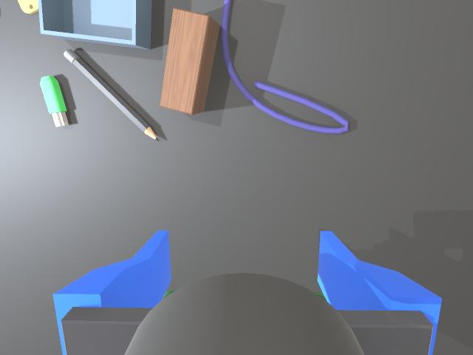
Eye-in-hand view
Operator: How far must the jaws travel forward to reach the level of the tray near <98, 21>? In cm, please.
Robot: roughly 19.4 cm
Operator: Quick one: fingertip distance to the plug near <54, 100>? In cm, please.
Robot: roughly 29.5 cm
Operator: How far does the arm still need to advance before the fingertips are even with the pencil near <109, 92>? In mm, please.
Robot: roughly 192 mm
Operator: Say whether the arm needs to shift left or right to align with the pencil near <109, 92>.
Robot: left
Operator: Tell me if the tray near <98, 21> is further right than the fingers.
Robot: no
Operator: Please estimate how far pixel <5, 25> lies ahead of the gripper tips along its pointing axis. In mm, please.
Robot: roughly 213 mm
